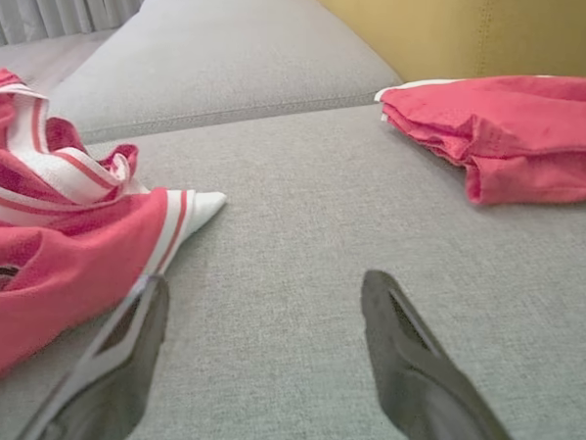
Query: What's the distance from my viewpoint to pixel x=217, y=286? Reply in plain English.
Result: I'd estimate 0.241 meters.
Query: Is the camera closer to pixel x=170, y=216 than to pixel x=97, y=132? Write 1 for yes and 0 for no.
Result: 1
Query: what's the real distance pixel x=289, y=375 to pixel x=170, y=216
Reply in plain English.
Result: Roughly 0.102 meters in a straight line.
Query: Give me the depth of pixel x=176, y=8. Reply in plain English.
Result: Looks like 1.249 meters.
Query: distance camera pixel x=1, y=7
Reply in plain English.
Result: The depth is 3.217 meters.
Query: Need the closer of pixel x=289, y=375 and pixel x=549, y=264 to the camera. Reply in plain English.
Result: Closer: pixel x=289, y=375
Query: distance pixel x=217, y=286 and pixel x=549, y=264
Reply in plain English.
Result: The distance is about 0.165 meters.
